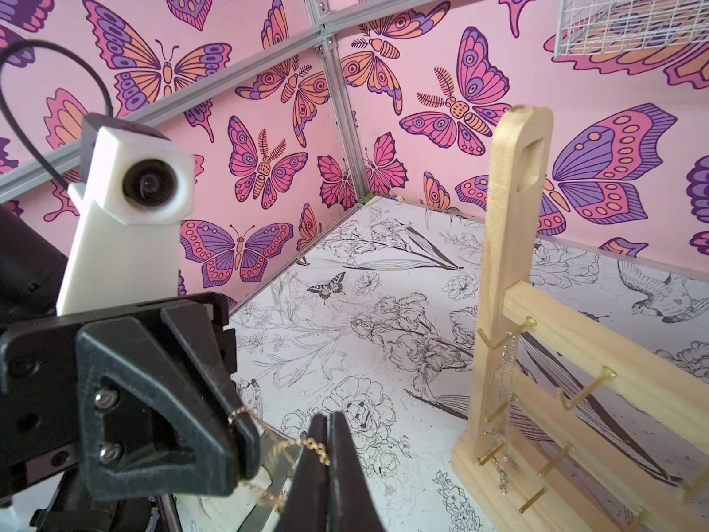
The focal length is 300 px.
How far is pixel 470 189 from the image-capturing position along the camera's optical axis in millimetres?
675

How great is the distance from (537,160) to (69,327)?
0.717ft

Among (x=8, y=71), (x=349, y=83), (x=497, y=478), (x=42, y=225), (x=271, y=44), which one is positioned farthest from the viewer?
(x=349, y=83)

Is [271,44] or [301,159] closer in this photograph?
[271,44]

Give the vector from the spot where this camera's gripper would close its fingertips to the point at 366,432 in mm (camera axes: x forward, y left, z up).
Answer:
(323, -23, -165)

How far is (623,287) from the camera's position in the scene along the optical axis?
1.593 ft

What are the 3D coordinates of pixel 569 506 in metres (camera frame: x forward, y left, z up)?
(0.256, -0.167, -0.176)

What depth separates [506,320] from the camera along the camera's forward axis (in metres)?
0.217

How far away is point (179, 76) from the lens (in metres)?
0.516

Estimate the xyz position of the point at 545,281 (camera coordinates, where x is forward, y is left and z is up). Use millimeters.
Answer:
(523, -310, -23)

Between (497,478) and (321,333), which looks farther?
(321,333)

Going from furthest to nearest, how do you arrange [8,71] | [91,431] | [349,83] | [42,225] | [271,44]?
[349,83]
[271,44]
[42,225]
[8,71]
[91,431]

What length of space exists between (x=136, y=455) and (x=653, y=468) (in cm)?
46.3

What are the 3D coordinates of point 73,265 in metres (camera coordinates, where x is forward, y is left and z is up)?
(0.115, 0.118, 0.000)

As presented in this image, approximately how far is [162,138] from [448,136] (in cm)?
61.9

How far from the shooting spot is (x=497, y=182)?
156 millimetres

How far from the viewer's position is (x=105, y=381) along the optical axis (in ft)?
0.340

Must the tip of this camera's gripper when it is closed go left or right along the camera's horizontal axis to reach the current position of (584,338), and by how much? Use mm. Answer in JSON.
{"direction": "right", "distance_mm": 127}

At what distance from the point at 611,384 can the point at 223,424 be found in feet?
0.590

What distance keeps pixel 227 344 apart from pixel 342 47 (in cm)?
72.7

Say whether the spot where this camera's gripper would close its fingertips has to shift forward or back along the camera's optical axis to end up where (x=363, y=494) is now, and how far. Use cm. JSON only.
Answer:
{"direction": "back", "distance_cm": 3.0}

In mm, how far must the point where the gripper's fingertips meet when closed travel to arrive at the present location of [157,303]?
106

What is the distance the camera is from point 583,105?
0.466 metres

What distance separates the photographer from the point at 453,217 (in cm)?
69.8

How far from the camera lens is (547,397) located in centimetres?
23.3

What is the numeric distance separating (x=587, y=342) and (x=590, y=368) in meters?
0.012

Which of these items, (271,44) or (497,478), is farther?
(271,44)
